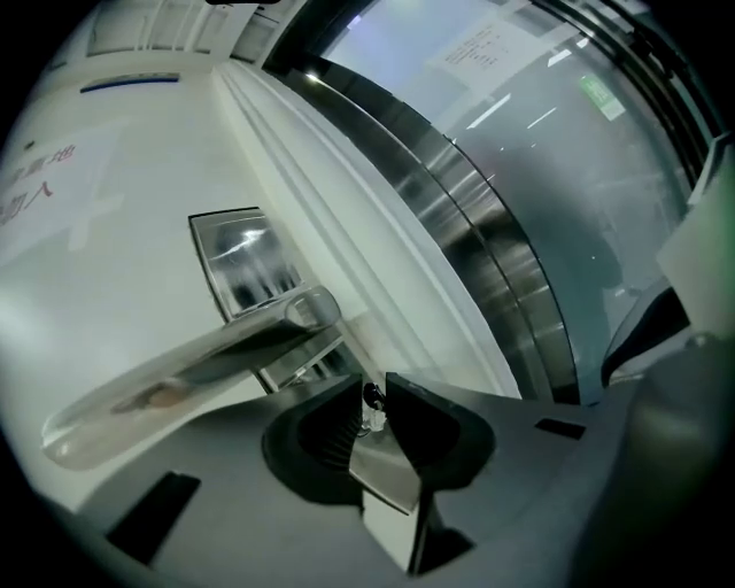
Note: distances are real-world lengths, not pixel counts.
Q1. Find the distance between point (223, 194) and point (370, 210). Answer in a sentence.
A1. The distance is about 6.3 inches.

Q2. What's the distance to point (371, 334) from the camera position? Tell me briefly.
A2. About 5.7 inches from the camera.

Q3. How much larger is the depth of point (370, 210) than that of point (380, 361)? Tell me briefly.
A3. Close to 1.7 inches.

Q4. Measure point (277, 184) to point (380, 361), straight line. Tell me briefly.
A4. Straight line: 8.2 inches.

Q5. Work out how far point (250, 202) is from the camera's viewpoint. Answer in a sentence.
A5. It's roughly 5.9 inches from the lens.

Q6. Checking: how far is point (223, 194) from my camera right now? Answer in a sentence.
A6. The depth is 5.2 inches.

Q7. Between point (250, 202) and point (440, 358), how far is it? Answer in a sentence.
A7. It comes to 9.9 inches.

